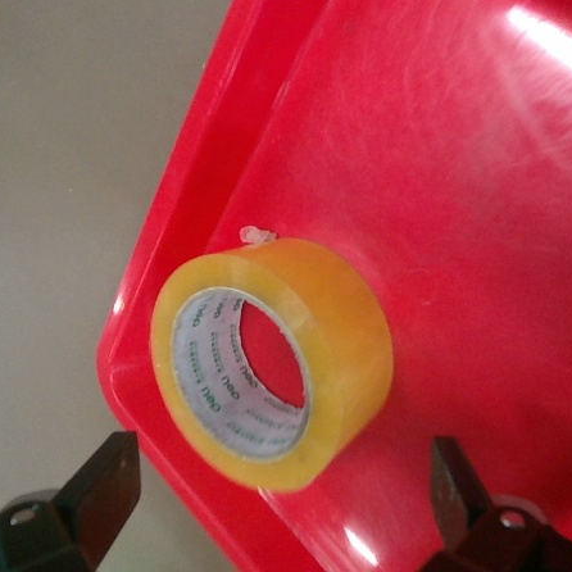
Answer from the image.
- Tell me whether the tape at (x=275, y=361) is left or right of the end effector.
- left
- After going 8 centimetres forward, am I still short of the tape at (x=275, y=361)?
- yes
